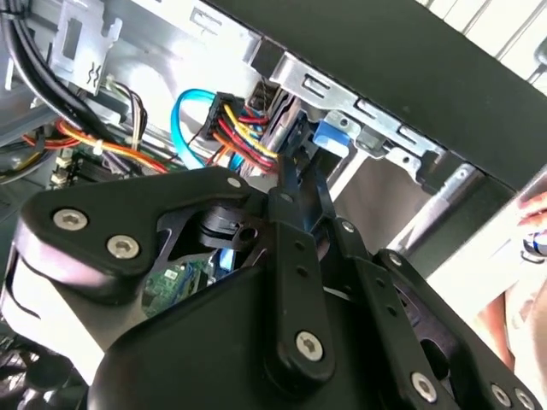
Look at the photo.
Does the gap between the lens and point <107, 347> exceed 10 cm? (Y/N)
N

